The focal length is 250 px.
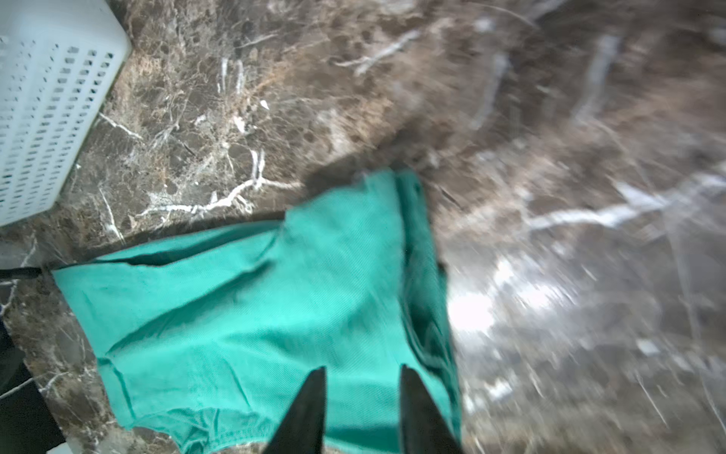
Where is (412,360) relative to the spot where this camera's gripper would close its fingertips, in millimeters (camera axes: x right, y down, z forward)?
(37, 35, 85)

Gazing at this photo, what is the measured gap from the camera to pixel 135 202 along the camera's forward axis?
314 mm

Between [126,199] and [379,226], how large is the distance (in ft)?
1.120

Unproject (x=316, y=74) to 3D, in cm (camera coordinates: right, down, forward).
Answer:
(-3.3, -11.3, 19.7)

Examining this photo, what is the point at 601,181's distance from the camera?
0.494 ft

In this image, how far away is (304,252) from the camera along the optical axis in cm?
19.0

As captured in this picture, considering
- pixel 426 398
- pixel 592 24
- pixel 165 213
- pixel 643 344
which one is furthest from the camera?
pixel 165 213

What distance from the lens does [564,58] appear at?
0.473 ft

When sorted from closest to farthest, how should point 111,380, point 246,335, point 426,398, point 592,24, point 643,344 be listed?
1. point 426,398
2. point 592,24
3. point 643,344
4. point 246,335
5. point 111,380

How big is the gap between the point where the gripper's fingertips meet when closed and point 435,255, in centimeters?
11.9

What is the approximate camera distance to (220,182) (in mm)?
256

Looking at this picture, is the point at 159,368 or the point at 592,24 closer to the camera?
the point at 592,24

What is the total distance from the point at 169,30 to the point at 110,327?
1.137ft

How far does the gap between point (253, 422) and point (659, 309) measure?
360mm

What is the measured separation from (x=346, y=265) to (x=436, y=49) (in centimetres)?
14.6

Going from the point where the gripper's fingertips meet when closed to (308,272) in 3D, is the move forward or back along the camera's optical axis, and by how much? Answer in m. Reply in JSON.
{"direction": "forward", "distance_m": 0.096}

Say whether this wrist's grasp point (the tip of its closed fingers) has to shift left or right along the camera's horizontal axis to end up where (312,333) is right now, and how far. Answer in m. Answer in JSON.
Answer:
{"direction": "left", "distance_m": 0.038}

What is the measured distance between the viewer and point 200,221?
27.9 cm

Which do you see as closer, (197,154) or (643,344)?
(643,344)

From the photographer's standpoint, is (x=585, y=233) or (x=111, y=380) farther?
(x=111, y=380)

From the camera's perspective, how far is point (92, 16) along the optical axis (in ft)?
0.711

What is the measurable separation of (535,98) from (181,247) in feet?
1.064

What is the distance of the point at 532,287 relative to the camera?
0.177 meters

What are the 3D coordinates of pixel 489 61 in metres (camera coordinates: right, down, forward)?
(0.081, -0.097, 0.157)

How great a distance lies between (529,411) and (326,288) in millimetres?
181

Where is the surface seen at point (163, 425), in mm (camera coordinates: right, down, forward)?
(-268, 248, 348)

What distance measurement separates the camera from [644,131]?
0.457 ft
